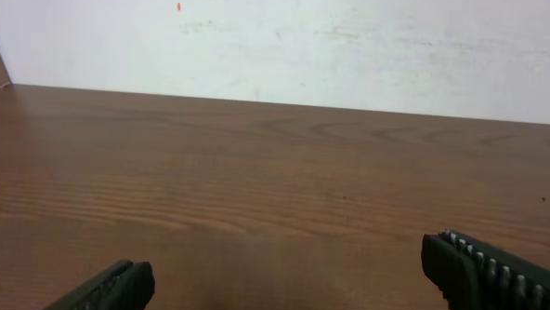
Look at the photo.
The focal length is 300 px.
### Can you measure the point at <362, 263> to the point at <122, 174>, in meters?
0.300 meters

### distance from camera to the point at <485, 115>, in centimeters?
60.2 centimeters

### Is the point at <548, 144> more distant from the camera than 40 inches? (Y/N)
N

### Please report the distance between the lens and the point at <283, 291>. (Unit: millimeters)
268 millimeters

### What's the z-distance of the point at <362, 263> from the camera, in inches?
11.9 inches

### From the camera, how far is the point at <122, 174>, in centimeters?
37.7 centimeters

